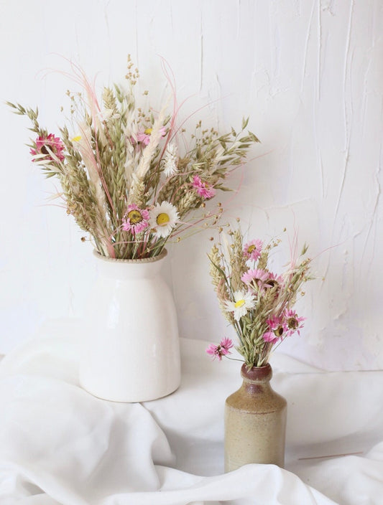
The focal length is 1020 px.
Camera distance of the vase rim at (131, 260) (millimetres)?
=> 1268 mm
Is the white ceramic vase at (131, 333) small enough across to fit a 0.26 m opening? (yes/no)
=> yes
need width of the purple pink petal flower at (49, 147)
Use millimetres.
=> 39 mm
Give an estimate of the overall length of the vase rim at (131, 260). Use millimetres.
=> 89 mm
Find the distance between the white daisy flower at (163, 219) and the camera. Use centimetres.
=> 124.0 cm
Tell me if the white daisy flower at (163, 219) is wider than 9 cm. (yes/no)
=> no
